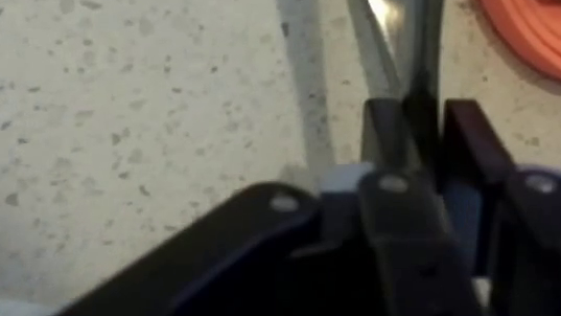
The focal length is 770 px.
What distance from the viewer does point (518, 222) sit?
0.403 ft

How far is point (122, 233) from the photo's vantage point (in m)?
0.181

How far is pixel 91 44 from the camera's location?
0.583 feet

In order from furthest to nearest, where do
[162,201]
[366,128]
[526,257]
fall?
1. [162,201]
2. [366,128]
3. [526,257]

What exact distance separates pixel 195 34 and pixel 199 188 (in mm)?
38

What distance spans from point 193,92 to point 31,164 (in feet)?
0.138

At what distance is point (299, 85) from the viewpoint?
203 millimetres

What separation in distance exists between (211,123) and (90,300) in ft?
0.312

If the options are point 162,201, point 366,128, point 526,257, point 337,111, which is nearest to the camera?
point 526,257

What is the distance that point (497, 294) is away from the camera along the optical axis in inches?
5.36

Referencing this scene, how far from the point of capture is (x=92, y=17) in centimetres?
17.8

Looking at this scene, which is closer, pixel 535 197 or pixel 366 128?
pixel 535 197

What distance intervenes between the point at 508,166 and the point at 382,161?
22 mm

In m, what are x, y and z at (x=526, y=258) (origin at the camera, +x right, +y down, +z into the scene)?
(0.038, 0.015, 0.121)

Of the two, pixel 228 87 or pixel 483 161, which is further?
pixel 228 87

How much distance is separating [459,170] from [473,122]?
1.0 centimetres

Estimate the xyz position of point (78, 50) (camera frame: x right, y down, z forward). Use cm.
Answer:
(-4.7, -2.5, 17.6)

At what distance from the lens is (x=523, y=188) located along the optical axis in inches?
5.09

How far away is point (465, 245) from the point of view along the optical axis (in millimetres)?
148

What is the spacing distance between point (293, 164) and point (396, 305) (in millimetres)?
110

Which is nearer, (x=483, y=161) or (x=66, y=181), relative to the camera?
(x=483, y=161)

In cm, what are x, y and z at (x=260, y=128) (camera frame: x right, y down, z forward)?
(-0.5, -0.8, 19.8)

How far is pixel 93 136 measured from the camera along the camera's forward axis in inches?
7.01
